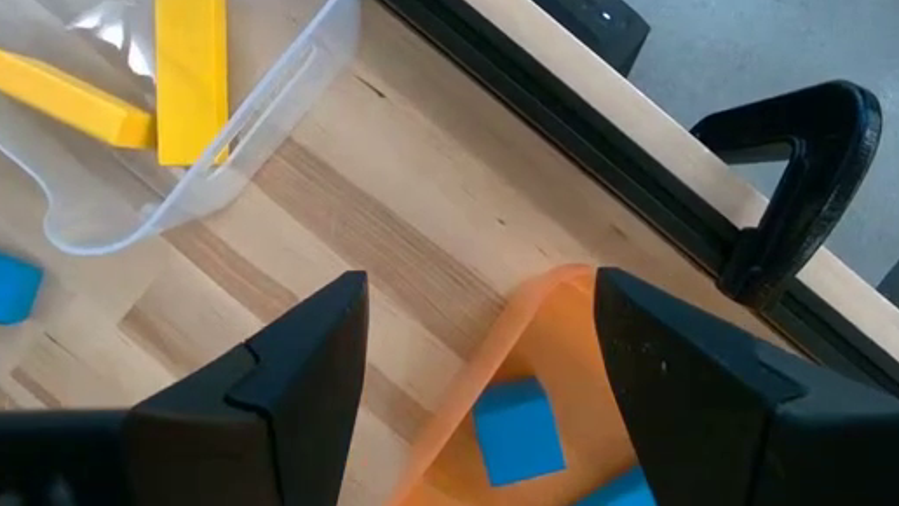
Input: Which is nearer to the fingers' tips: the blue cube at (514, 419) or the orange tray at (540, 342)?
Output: the blue cube
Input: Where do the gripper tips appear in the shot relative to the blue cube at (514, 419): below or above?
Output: above
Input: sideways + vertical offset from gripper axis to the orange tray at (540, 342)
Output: 3.6 cm right, 9.4 cm down
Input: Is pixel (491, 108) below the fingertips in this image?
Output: no
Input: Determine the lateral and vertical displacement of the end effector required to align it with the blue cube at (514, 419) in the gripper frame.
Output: 2.0 cm right, 10.3 cm down
